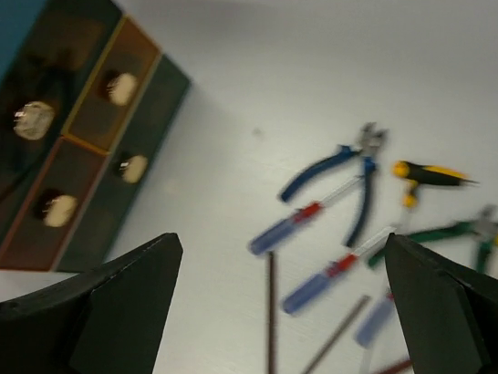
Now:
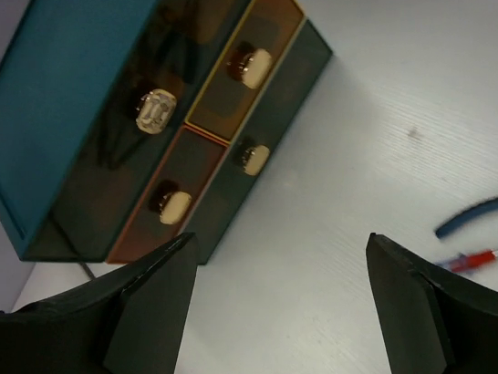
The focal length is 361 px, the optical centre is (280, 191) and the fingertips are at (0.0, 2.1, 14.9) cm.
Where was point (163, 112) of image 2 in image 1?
[42, 121]
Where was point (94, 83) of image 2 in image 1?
out of view
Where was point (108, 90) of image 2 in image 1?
out of view
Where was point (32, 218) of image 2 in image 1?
out of view
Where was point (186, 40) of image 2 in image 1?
[62, 77]
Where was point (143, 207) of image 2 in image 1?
[27, 216]
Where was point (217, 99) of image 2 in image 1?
[92, 119]
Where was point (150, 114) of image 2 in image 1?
[29, 122]
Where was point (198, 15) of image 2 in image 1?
[70, 55]
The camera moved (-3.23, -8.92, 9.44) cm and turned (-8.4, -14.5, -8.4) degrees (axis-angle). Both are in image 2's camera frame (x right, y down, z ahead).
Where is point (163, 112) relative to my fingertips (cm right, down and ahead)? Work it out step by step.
Match in image 1: (42, 121)
Lens distortion: small
Corrected for the turn = (42, 121) rotated by (8.4, 14.5, 8.4) degrees = (164, 50)
Parallax in y = 50 - 112 = -62 px
Pixels from centre = 50 - 191 = -141 px
Depth = (focal length * move down - pixels from centre * move ahead) / parallax = (361 * (-8.92) - (-141) * 9.44) / (-62) = (-3220.12 - (-1331.04)) / (-62) = -1889.08 / (-62) = 30.5 cm
Right of the camera = (x - centre x) * depth / focal length = (163 - 280) * 30.5 / 361 = -9.9 cm
Down from the camera = (y - centre y) * depth / focal length = (112 - 191) * 30.5 / 361 = -6.7 cm
Offset = (right, down, depth) - fingertips = (-9.9, -6.7, 30.5) - (0.0, 2.1, 14.9) = (-9.9, -8.8, 15.6) cm
Would the fingertips close on that exact spot? no
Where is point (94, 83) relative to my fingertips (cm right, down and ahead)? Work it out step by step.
Match in image 1: out of view, so can't triangulate
Depth: about 29.4 cm
Right of the camera: about -15.3 cm
Down from the camera: about -8.9 cm
Offset = (right, down, depth) - fingertips = (-15.3, -8.9, 29.4) - (0.0, 2.1, 14.9) = (-15.3, -11.0, 14.5) cm
Would the fingertips close on that exact spot? no
